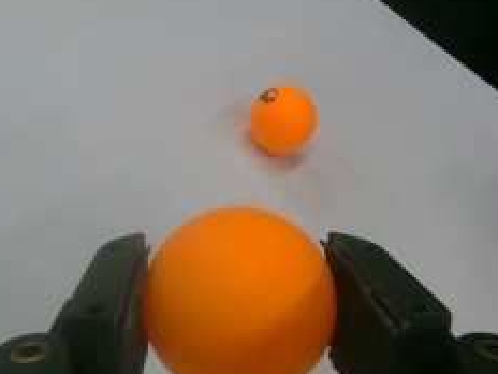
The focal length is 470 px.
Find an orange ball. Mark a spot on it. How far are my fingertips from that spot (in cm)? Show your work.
Where the fingertips would meet: at (231, 273), depth ≈ 11.4 cm
Orange ball: at (239, 291), depth ≈ 7.5 cm
Forward = object depth − fingertip depth = 7.5 − 11.4 = -3.9 cm
Right of the fingertips ≈ -0.2 cm
Down from the fingertips ≈ 0.0 cm
Distance = √(forward² + right² + down²) = √((-3.9)² + (-0.2)² + 0.0²) = 3.9 cm
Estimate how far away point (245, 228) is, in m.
0.080
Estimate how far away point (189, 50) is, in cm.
33.0
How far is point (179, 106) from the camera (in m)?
0.294
